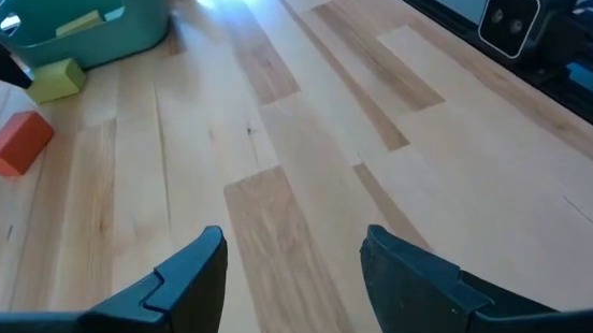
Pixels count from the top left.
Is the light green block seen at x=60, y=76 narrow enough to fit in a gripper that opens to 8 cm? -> Yes
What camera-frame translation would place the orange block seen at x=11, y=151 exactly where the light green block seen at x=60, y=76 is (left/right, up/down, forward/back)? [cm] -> 0.6 cm right, 9.3 cm up and 7.0 cm forward
